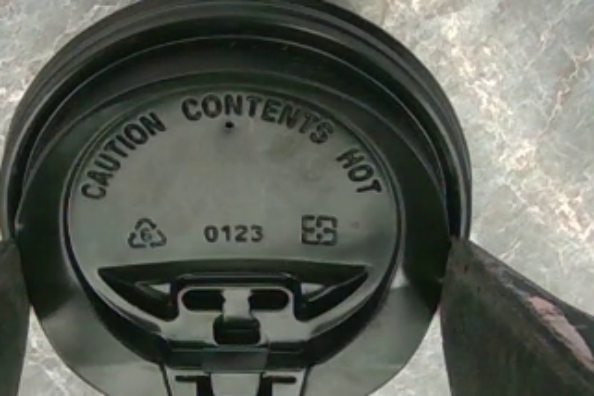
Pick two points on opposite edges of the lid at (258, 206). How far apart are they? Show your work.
True size ≈ 7.9 cm
Edge pixels: (0, 206), (465, 206)
Size in the image = 465 - 0 = 465 px
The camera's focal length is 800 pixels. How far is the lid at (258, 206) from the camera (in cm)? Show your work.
Depth = focal length × true size / size in the image = 800 × 7.9 / 465 = 13.6 cm
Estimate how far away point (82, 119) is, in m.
0.12
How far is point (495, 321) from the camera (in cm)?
11.0
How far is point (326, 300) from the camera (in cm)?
13.6
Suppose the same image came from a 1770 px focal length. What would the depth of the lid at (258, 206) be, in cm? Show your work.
Depth = focal length × true size / size in the image = 1770 × 7.9 / 465 = 30.1 cm
